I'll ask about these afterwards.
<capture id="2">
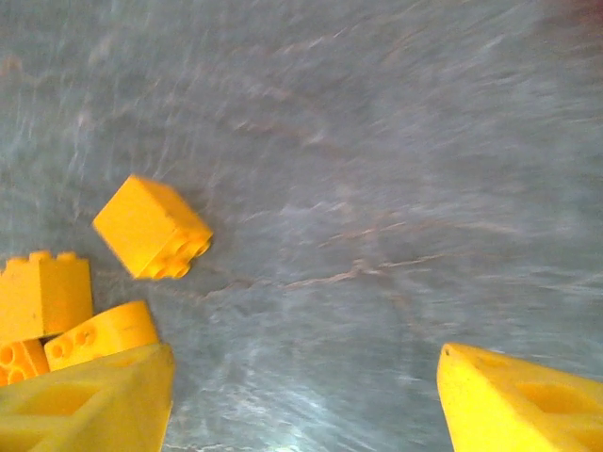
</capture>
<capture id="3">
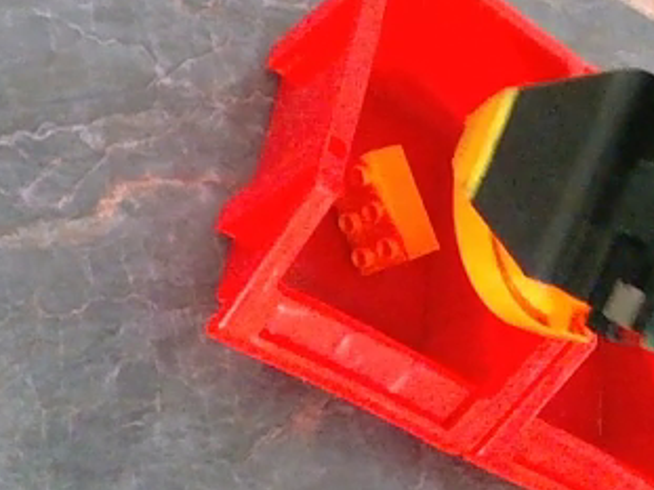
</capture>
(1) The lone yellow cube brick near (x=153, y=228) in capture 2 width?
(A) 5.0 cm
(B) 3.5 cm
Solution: (A) 5.0 cm
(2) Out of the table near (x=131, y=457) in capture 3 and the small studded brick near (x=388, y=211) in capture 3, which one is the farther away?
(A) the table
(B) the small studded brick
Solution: (B) the small studded brick
